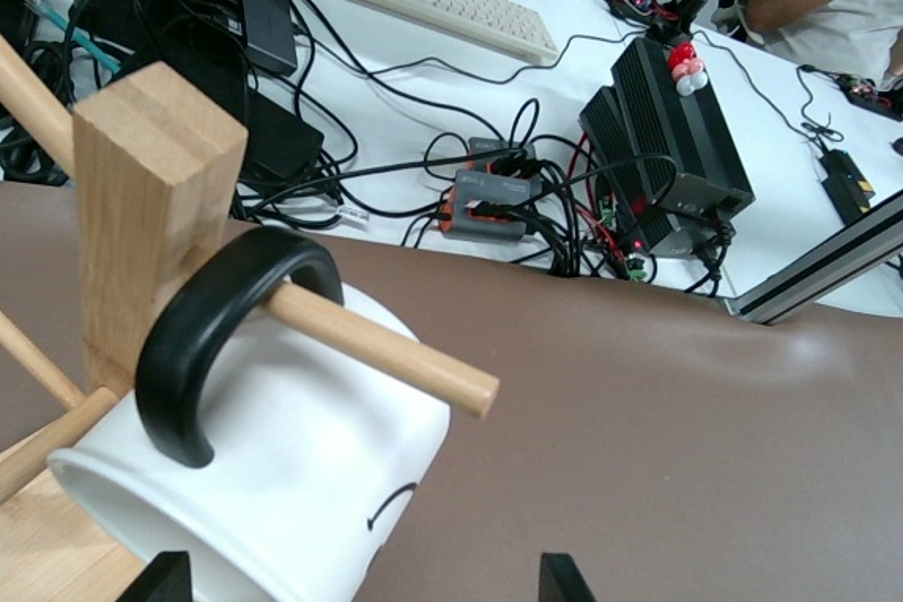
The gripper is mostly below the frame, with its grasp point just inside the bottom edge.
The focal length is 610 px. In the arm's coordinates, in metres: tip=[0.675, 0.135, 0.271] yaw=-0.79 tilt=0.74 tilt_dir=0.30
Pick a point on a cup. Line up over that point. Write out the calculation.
Cup: pixel (260, 453)
Spot straight below the gripper: (359, 590)
Offset right in the picture ≈ -0.034 m
Offset up in the picture ≈ 0.028 m
Picture right, in the arm's axes = (cos(yaw), sin(yaw)) = (cos(-0.79), sin(-0.79)) = (0.704, -0.710)
Picture up, in the arm's axes = (-sin(yaw), cos(yaw)) = (0.710, 0.704)
Move = offset right × picture right + offset up × picture up = -0.034 × (0.704, -0.710) + 0.028 × (0.710, 0.704) = (-0.004, 0.044) m
Target = tip + move = (0.675, 0.135) + (-0.004, 0.044) = (0.671, 0.179) m
Distance to move = √((-0.004)² + 0.044²) = 0.044 m
Lined up already (within 0.02 m)? 0.044 ≥ 0.02, so no
